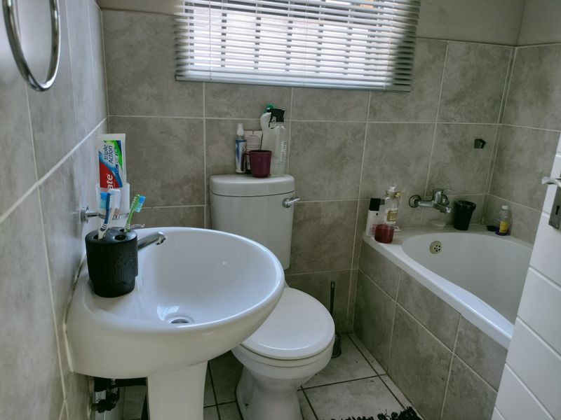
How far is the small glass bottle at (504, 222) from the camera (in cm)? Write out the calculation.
Edge pixels: (507, 205), (502, 235)
True size ≈ 14.3 cm
Size in the image = √((507 - 502)² + (235 - 205)²) = 30 px
Focal length ≈ 440 px
Distance from the camera = focal length × true size / size in the image = 440 × 14.3 / 30 = 209.7 cm
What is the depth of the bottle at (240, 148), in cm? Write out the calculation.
Edge pixels: (240, 123), (240, 173)
True size ≈ 19.5 cm
Size in the image = 173 - 123 = 50 px
Distance from the camera = focal length × true size / size in the image = 440 × 19.5 / 50 = 171.6 cm
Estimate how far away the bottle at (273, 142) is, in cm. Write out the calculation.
Edge pixels: (273, 108), (275, 176)
True size ≈ 26.9 cm
Size in the image = √((275 - 273)² + (176 - 108)²) = 68 px
Distance from the camera = focal length × true size / size in the image = 440 × 26.9 / 68 = 174.1 cm
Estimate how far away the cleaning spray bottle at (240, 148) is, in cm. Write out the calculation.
Edge pixels: (241, 123), (238, 173)
True size ≈ 19.4 cm
Size in the image = √((241 - 238)² + (173 - 123)²) = 50 px
Distance from the camera = focal length × true size / size in the image = 440 × 19.4 / 50 = 170.7 cm
